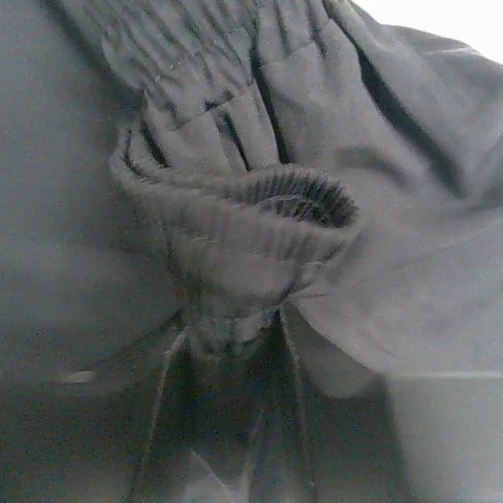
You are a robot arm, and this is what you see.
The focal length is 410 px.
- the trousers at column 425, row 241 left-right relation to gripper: right
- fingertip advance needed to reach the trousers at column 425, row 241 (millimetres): 55
